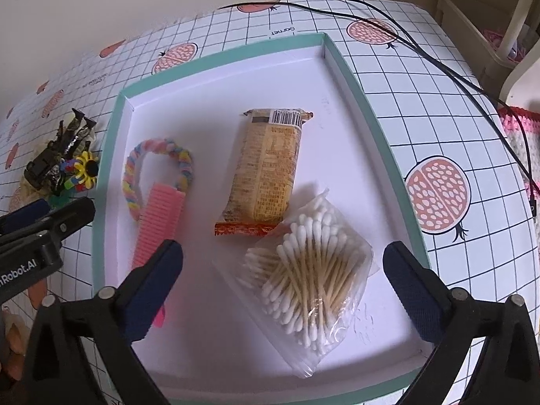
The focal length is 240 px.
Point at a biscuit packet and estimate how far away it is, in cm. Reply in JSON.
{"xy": [255, 208], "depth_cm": 14.9}
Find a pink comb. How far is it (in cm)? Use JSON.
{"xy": [159, 217], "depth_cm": 14.3}
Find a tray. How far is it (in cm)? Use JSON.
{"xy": [209, 354], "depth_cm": 12.8}
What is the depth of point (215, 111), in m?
0.215
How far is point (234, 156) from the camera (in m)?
0.191
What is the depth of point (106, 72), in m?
0.299
